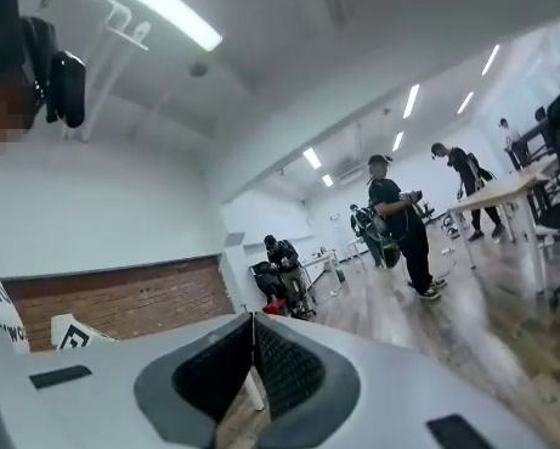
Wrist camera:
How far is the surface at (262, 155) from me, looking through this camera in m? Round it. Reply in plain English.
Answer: Maybe 2.3m.
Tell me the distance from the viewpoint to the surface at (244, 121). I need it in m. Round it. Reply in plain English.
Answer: I'd estimate 2.4m.
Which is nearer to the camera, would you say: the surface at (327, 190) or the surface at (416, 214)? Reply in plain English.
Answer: The surface at (416, 214) is in front.
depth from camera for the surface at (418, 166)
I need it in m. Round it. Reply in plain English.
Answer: Looks like 5.0m.
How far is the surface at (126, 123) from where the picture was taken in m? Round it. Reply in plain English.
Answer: Roughly 1.6m.
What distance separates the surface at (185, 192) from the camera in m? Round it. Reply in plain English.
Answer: Roughly 2.2m from the viewpoint.
